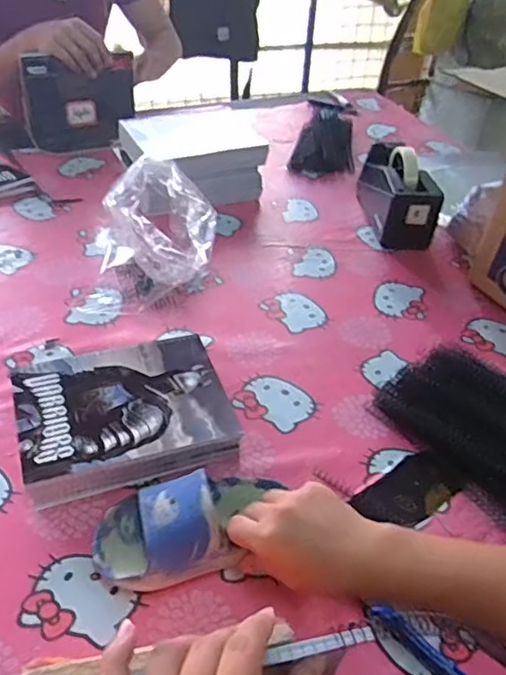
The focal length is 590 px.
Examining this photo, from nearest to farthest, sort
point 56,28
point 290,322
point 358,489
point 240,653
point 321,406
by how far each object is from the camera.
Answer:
point 240,653 < point 358,489 < point 321,406 < point 290,322 < point 56,28

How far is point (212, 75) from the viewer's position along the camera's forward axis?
1.833 meters

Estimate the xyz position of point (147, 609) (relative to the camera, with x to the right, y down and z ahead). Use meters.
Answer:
(-0.084, 0.217, 0.464)

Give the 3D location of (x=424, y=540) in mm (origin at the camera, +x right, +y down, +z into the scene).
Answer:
(118, 141, 408)

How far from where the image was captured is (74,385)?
1.887 ft

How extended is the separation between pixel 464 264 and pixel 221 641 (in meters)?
0.731

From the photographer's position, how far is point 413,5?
2159mm

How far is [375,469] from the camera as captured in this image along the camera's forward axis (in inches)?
23.07

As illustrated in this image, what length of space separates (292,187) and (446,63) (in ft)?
4.997

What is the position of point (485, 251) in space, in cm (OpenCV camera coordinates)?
(32.1, -11.8, 82.3)

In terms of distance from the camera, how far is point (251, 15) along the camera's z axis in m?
1.814

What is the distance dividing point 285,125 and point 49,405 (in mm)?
900

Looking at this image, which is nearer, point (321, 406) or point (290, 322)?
point (321, 406)

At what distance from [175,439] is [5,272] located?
40.8 cm

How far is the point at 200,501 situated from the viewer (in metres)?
0.470

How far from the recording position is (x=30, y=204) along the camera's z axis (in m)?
0.924

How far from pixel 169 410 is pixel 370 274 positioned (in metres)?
0.427

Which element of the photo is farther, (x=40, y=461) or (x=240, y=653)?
(x=40, y=461)

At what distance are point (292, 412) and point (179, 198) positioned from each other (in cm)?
28.9

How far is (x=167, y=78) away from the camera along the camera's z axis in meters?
1.875

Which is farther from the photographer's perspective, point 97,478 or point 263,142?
point 263,142

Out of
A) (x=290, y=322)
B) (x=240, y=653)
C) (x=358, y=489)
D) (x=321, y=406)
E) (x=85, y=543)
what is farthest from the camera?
(x=290, y=322)

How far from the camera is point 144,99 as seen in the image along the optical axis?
192.1cm
